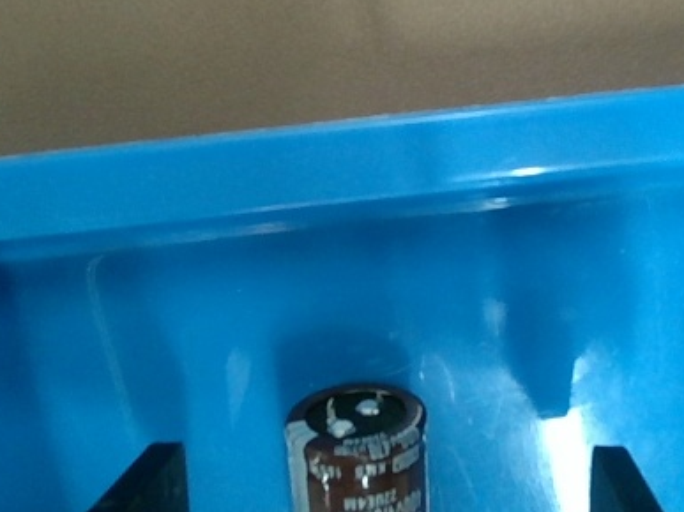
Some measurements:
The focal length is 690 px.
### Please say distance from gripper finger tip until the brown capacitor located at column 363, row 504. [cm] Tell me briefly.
Around 3.1 cm to the brown capacitor located at column 363, row 504.

